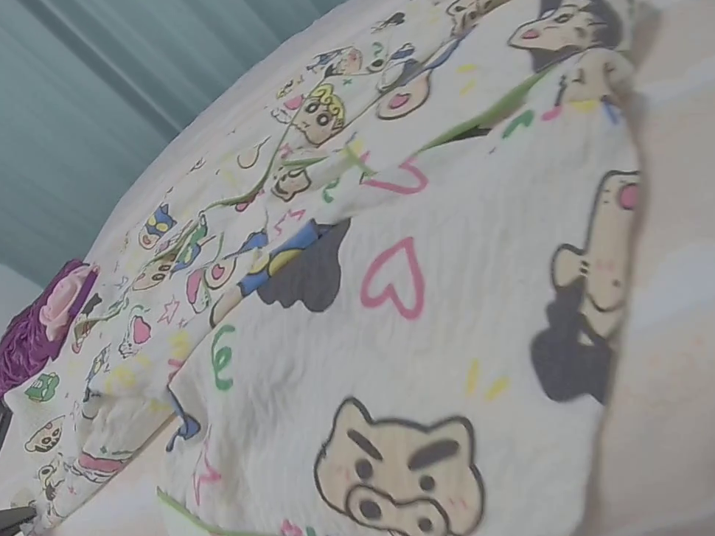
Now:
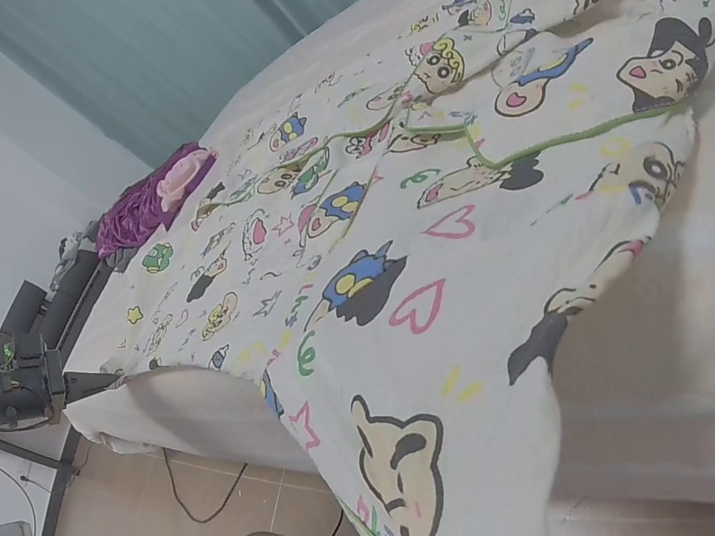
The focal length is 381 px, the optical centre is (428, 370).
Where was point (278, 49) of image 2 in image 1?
[158, 149]
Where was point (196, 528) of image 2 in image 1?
out of view
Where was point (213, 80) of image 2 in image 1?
[97, 189]
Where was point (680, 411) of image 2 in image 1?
out of view
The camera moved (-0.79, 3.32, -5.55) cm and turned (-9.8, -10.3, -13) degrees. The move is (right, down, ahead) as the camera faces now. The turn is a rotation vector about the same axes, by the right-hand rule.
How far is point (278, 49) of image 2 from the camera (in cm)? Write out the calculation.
Same point in image 1: (158, 149)
Lens distortion: too large to triangulate
Estimated depth ≈ 140.8 cm
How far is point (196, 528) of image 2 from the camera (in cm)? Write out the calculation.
Same point in image 1: out of view, so can't triangulate
Estimated depth ≈ 89.6 cm
